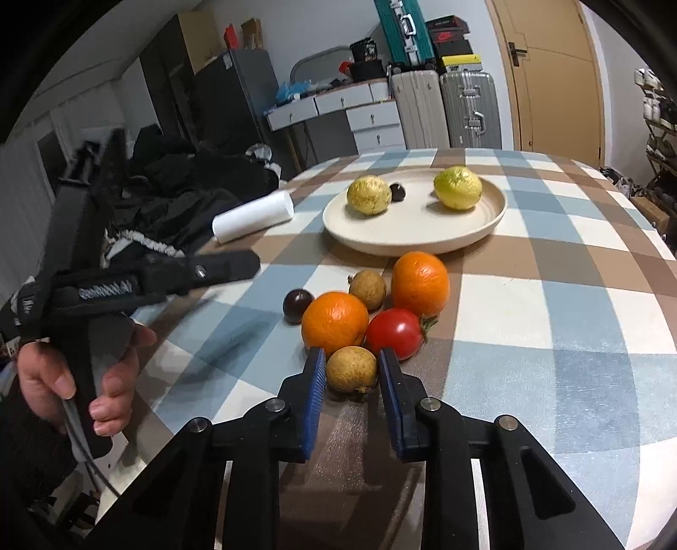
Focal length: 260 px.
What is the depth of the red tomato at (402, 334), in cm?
15.1
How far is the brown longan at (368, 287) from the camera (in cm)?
18.2
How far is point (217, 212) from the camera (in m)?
0.62
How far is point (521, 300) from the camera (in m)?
0.16
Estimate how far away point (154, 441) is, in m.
0.14
